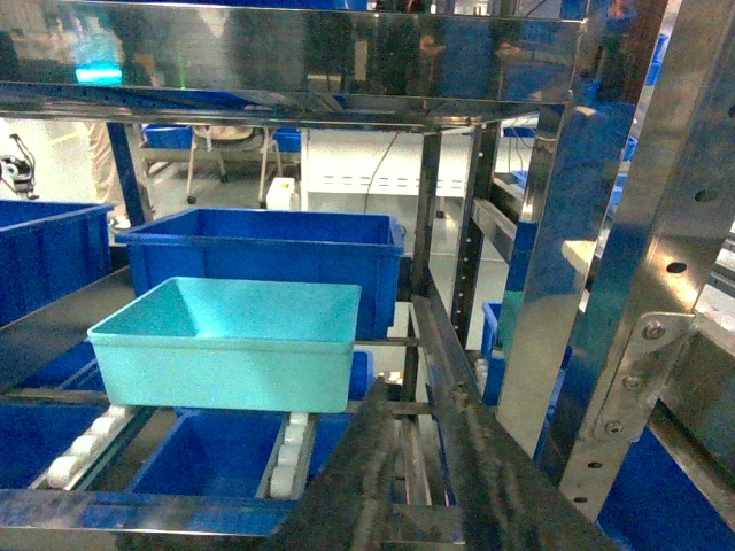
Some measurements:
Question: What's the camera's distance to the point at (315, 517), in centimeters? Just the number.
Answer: 6.3

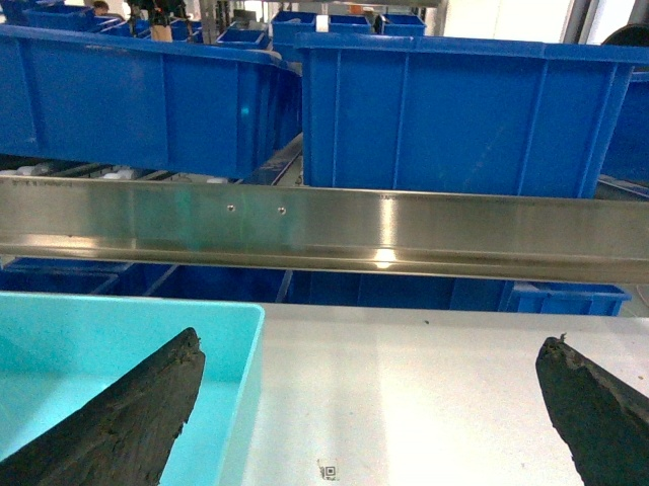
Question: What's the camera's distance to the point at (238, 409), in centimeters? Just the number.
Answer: 28.9

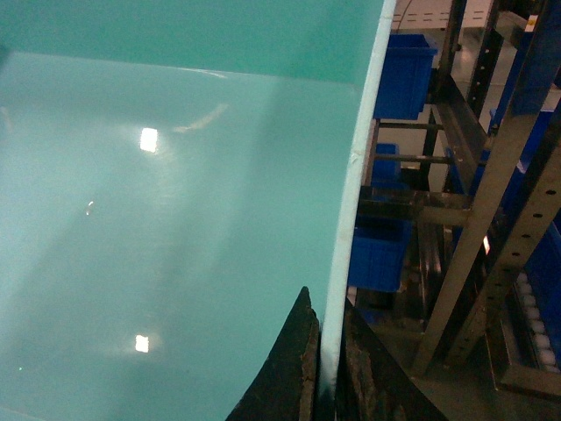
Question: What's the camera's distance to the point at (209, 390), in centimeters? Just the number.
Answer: 17.0

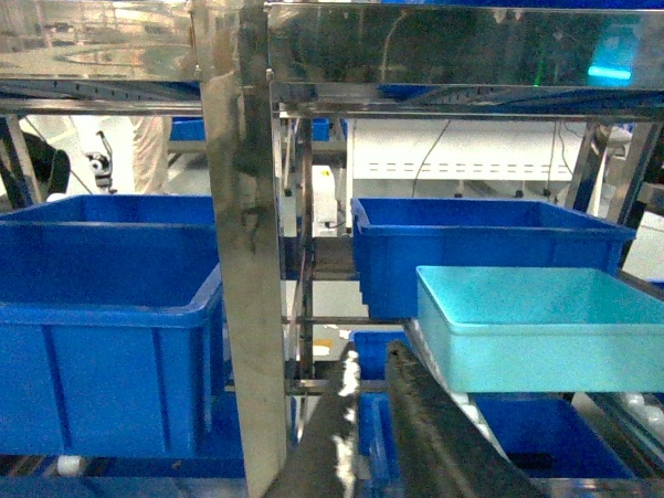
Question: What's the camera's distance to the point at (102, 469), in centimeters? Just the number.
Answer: 48.1

